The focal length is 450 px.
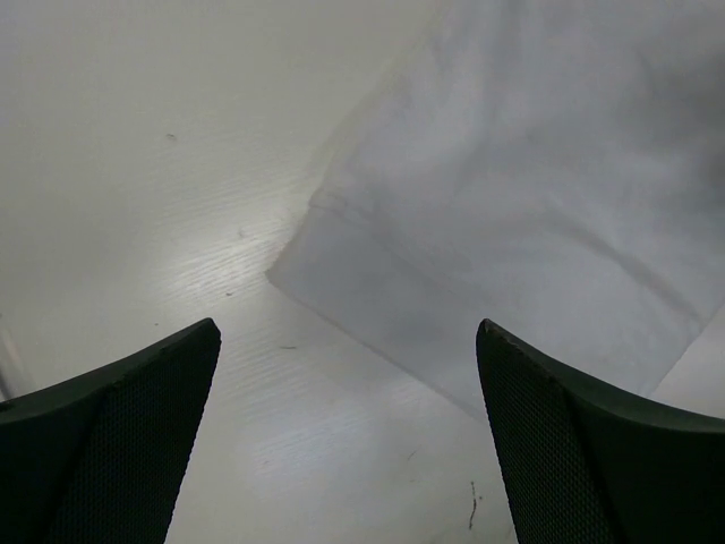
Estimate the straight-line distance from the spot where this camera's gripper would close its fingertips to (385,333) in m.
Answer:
0.186

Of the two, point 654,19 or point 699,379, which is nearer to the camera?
point 654,19

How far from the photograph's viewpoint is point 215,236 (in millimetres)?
314

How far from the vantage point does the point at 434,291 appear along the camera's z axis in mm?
333

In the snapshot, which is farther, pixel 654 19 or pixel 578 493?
pixel 654 19

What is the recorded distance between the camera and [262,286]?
0.320 m

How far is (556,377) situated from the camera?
0.093 meters

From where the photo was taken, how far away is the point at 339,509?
1.114 feet

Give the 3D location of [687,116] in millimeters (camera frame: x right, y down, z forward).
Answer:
(252, -124, 342)

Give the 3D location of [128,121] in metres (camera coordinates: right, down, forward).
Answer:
(-0.160, -0.106, 0.302)

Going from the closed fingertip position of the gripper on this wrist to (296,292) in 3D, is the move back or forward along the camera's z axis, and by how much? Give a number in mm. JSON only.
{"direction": "forward", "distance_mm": 173}

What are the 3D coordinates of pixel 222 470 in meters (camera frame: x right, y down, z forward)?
(-0.104, 0.144, 0.328)

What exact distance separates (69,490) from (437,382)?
28.9cm

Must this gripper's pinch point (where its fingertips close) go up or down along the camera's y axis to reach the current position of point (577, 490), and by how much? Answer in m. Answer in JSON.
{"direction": "down", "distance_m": 0.021}

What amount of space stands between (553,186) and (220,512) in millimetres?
351

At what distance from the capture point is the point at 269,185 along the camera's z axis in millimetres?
315

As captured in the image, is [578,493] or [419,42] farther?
[419,42]

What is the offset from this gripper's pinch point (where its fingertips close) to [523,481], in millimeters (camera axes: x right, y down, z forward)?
(44, 31, -46)

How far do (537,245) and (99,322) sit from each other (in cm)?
32.4

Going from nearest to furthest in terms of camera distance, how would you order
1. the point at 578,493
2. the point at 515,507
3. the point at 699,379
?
the point at 578,493, the point at 515,507, the point at 699,379

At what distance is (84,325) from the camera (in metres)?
0.309

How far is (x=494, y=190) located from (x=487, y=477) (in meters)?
0.224

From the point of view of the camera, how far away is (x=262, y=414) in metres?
0.327

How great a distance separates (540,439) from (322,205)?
0.251 meters

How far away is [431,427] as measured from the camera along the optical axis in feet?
1.121

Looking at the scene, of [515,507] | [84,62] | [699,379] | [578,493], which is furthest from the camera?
[699,379]

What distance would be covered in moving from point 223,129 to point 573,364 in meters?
0.317
